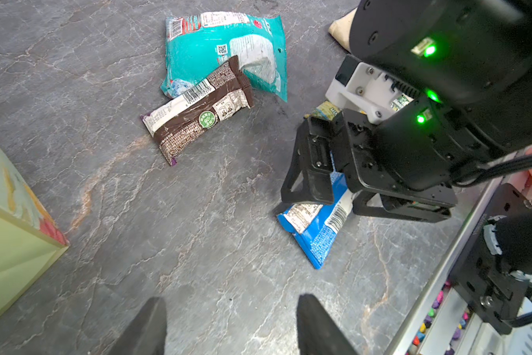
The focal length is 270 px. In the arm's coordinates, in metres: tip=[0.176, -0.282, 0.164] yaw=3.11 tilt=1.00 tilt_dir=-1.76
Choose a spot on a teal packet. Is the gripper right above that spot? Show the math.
Teal packet: at (212, 36)
Spot straight below the gripper: (183, 321)
Offset right in the picture ≈ 0.010 m
Offset up in the picture ≈ 0.273 m
Picture right, in the arm's axes = (cos(yaw), sin(yaw)) = (cos(3.11), sin(3.11)) = (-1.000, 0.032)
Picture up, in the arm's axes = (-sin(yaw), cos(yaw)) = (-0.032, -1.000)
Move = offset right · picture right + offset up · picture up = 0.010 · (-1.000, 0.032) + 0.273 · (-0.032, -1.000) = (-0.019, -0.273) m
Target = tip + move = (0.176, -0.282) + (-0.019, -0.273) = (0.157, -0.555) m
Length of the move = √((-0.019)² + (-0.273)²) = 0.274 m
Lined up (within 0.02 m)? 0.274 ≥ 0.02, so no
